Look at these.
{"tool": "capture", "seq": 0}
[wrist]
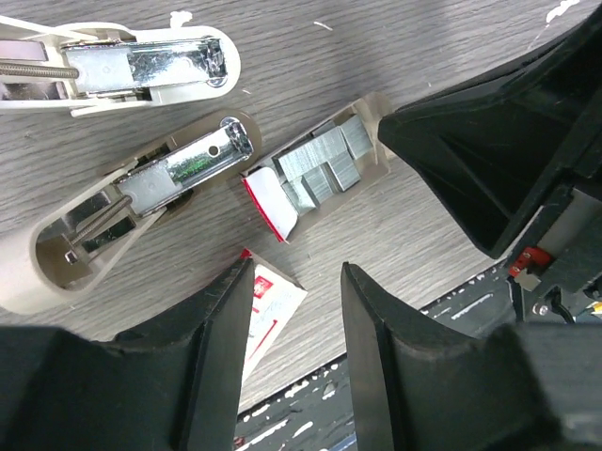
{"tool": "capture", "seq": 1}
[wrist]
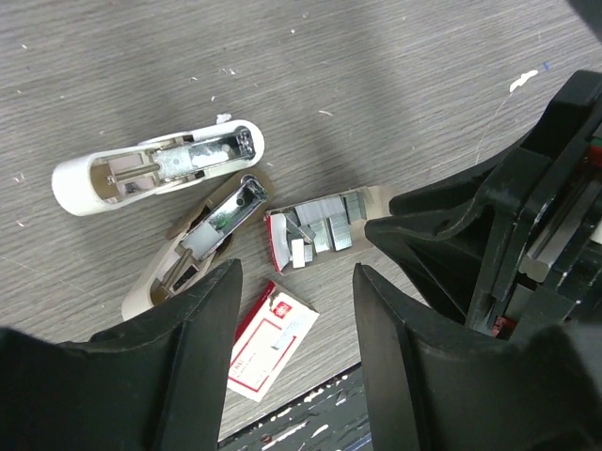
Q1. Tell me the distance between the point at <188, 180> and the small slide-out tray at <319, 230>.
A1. around 86 mm

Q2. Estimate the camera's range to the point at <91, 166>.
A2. around 134 mm

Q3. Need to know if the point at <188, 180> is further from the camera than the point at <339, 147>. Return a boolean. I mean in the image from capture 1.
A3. false

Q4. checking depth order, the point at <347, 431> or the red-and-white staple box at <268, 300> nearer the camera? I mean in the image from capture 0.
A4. the red-and-white staple box at <268, 300>

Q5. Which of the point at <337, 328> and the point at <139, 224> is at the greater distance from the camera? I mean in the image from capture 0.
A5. the point at <337, 328>

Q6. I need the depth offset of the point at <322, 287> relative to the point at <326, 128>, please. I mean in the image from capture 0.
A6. around 28 mm

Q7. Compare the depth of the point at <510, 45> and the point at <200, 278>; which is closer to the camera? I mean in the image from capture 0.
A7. the point at <200, 278>

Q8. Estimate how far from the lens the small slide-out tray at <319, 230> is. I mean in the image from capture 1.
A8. around 235 mm

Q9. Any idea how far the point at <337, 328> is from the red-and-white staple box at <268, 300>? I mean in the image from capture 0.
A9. around 62 mm

